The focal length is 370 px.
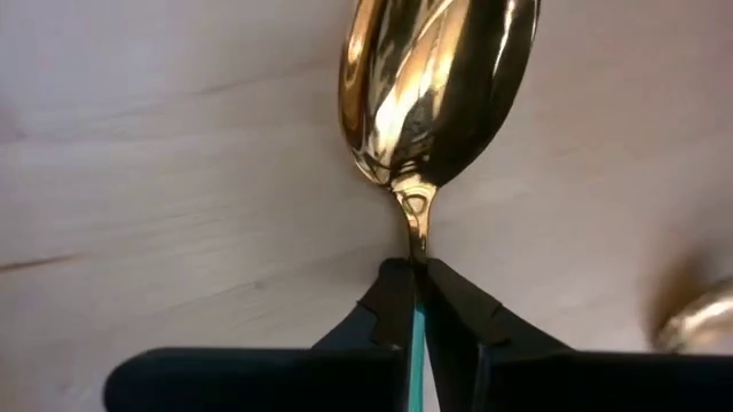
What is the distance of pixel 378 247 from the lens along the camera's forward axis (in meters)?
0.099

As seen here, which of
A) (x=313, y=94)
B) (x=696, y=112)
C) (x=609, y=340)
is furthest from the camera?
(x=609, y=340)

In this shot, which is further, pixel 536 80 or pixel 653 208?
pixel 653 208

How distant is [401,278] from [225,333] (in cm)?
4.7

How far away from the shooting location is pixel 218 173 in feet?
0.273

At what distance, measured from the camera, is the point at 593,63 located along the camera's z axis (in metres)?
0.095

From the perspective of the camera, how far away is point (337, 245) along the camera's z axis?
0.094 meters

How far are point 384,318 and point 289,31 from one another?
0.060 m

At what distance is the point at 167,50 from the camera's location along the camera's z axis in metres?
0.073

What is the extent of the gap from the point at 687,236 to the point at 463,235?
8.3 cm

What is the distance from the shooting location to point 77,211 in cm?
7.9

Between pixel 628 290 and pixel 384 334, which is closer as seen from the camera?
pixel 384 334

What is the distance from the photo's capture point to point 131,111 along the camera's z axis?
7.6 centimetres

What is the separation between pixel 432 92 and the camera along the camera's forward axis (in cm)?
8.4

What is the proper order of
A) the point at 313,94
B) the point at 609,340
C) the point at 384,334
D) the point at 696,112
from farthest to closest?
1. the point at 609,340
2. the point at 696,112
3. the point at 313,94
4. the point at 384,334

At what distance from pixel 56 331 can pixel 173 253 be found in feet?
0.107

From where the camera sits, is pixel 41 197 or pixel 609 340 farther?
pixel 609 340

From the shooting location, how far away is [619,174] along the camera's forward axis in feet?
0.355

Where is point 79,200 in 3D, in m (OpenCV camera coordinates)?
(-0.062, -0.002, 0.079)

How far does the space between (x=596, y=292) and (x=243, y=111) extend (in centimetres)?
11.9

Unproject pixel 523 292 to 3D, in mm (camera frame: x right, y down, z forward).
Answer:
(47, 25, 113)

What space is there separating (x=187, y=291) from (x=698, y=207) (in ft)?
0.509

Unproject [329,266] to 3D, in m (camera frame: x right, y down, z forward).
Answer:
(-0.010, 0.015, 0.096)
